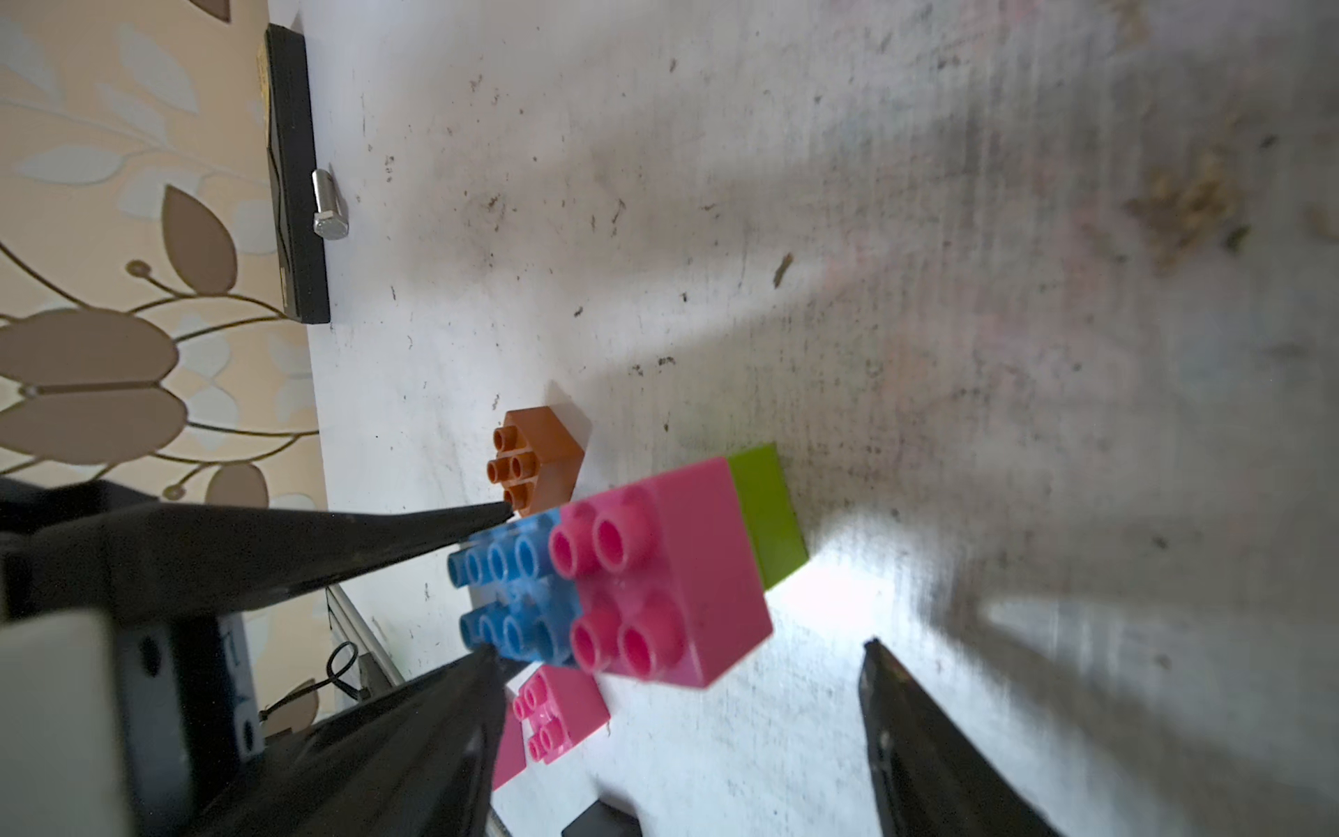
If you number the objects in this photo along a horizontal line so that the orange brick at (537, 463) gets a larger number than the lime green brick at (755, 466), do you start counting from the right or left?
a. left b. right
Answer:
b.
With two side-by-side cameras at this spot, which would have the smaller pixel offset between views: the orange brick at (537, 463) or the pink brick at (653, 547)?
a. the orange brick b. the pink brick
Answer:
a.
